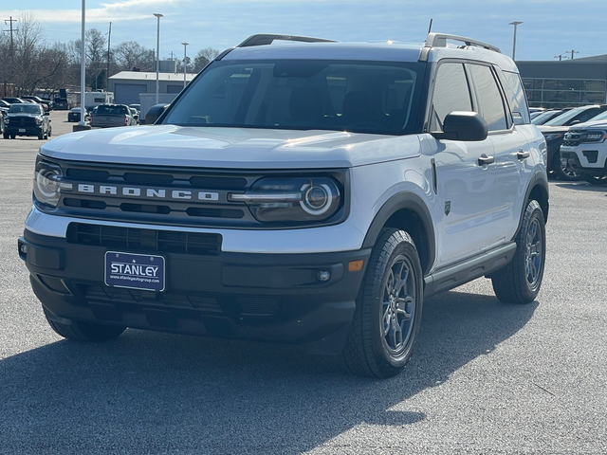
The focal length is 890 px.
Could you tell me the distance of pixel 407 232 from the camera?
5281 millimetres

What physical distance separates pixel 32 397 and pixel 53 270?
2.19 ft

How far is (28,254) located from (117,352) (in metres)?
0.96

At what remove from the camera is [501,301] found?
297 inches

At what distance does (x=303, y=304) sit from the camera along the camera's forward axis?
14.7ft

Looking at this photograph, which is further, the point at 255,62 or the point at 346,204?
the point at 255,62

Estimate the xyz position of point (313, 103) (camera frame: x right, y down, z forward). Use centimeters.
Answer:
(7, -82, 591)

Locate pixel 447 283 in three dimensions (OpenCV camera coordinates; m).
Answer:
(0.94, 0.37, 5.85)

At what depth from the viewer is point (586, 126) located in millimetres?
20062

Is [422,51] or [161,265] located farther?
[422,51]

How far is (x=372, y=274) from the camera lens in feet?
15.6

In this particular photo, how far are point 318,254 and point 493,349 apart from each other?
2016mm

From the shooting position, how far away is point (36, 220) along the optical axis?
487 cm

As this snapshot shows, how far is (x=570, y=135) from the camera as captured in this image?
66.6 ft

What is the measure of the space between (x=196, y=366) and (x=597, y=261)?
589 centimetres

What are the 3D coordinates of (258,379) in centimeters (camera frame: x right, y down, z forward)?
(-25, 85, 500)

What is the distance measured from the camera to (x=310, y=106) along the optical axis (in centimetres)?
590

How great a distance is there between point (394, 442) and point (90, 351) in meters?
2.28

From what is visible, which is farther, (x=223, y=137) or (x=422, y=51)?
(x=422, y=51)

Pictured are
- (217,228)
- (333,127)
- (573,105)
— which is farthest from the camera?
(573,105)

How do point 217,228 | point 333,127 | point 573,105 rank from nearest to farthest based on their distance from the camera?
point 217,228 < point 333,127 < point 573,105

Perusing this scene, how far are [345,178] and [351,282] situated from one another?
1.72ft

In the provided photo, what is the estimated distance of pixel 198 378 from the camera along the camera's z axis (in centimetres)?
500
